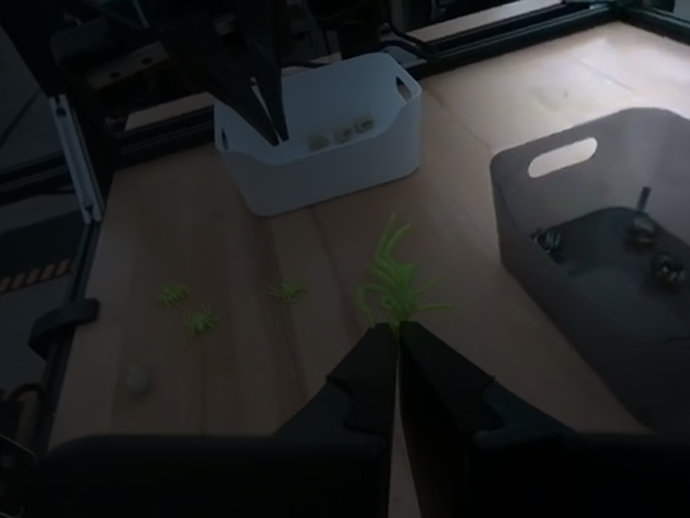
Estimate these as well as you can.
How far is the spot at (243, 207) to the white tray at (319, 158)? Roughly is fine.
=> Somewhere around 11 cm.
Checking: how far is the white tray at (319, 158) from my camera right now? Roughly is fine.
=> It's about 43 cm away.
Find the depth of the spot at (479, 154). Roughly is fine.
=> 48 cm or so.
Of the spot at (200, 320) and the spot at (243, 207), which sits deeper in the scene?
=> The spot at (243, 207) sits farther back.
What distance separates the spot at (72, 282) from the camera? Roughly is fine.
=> I'd say 46 cm.
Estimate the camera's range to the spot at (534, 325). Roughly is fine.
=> The camera is 32 cm from the spot at (534, 325).
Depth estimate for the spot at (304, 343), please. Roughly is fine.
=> 34 cm, roughly.
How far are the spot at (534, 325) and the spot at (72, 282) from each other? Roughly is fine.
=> Around 42 cm, point to point.
